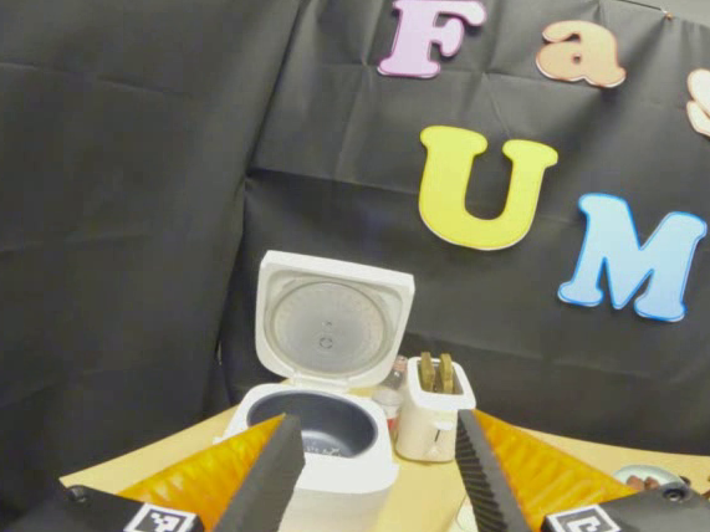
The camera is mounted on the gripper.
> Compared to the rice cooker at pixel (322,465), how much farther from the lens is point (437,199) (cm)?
By about 58.0 centimeters.
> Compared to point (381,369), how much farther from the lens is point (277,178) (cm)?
By about 51.3 centimeters.
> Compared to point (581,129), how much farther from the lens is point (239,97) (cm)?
By about 26.4 centimeters.
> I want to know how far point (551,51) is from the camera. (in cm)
Its depth is about 88.1 centimeters.
